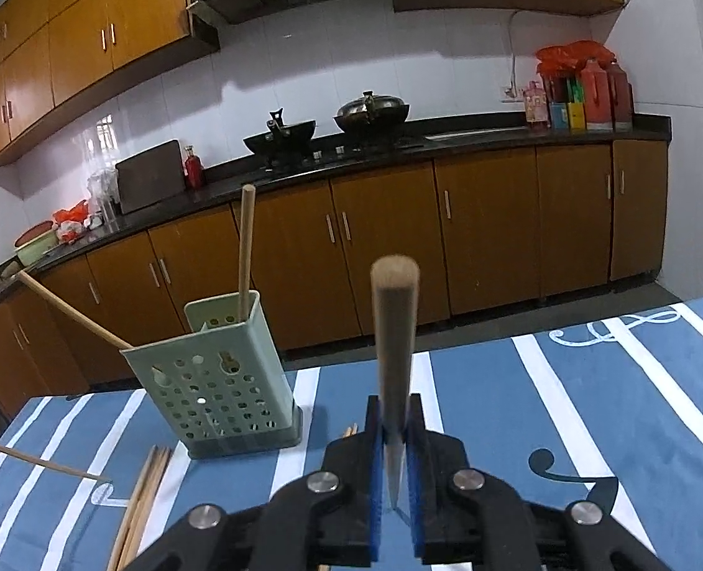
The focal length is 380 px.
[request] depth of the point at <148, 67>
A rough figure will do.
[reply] 147 cm.
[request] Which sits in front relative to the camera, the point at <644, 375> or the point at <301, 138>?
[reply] The point at <644, 375> is closer to the camera.
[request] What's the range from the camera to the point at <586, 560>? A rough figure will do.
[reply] Approximately 5 cm.
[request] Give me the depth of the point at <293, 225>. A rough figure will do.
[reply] The camera is 143 cm from the point at <293, 225>.
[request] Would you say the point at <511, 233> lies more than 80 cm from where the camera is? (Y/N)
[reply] Y.
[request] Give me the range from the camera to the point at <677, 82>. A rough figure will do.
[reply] It's about 105 cm away.
